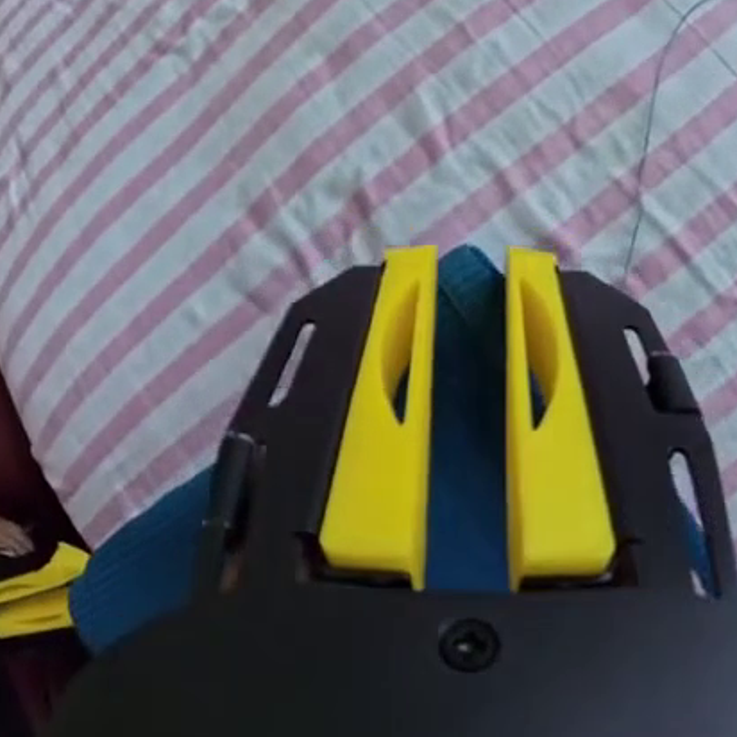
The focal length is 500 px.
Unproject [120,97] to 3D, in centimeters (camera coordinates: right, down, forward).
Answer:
(-20.0, -19.2, 32.8)

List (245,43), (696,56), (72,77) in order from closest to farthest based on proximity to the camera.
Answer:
1. (696,56)
2. (245,43)
3. (72,77)

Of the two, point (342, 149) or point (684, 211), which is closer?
point (684, 211)

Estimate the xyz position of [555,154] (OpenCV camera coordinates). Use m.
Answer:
(0.096, -0.110, 0.231)

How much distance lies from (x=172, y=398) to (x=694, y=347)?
32.1cm

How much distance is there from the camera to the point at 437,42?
0.241 metres

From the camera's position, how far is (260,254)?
11.70 inches

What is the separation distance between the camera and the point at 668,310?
0.227 metres

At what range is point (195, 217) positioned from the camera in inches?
12.29

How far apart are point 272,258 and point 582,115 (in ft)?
0.640

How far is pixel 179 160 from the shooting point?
0.314 metres

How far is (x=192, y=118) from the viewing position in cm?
30.7

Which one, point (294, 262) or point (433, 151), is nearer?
point (433, 151)

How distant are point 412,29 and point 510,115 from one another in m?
0.081

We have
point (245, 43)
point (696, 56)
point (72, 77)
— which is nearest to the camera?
point (696, 56)

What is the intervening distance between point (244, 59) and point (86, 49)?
180 millimetres

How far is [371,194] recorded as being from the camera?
26.6 cm

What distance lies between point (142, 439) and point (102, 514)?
0.090 meters

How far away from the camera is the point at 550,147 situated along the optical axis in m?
0.232

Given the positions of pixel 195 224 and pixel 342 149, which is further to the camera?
pixel 195 224

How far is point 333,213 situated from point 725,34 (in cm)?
25.0

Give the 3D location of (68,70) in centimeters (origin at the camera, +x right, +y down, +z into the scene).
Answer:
(-27.3, -23.3, 34.7)

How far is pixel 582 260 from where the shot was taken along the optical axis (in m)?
0.236
